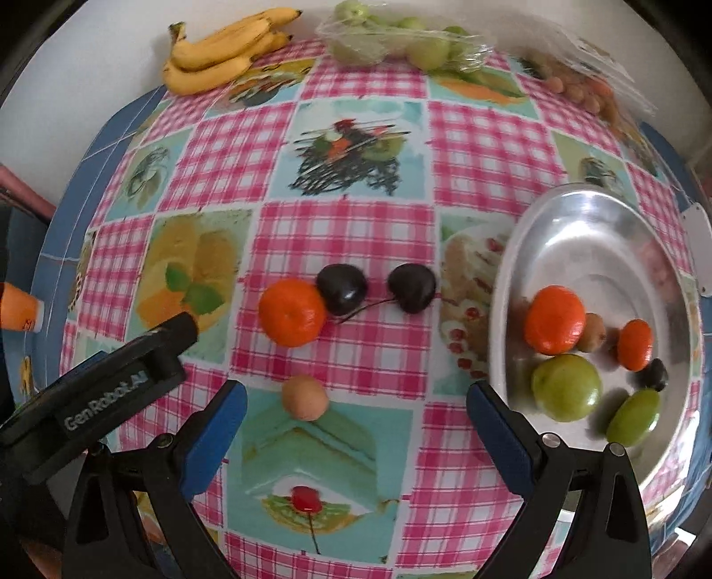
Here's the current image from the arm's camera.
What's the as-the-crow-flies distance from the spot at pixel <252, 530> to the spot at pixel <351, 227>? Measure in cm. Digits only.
22.7
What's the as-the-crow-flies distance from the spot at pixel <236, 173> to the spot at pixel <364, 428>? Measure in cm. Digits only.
22.0
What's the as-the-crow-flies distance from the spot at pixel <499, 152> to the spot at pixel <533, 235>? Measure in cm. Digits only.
9.4
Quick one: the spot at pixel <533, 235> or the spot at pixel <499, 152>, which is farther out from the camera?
spot at pixel <499, 152>
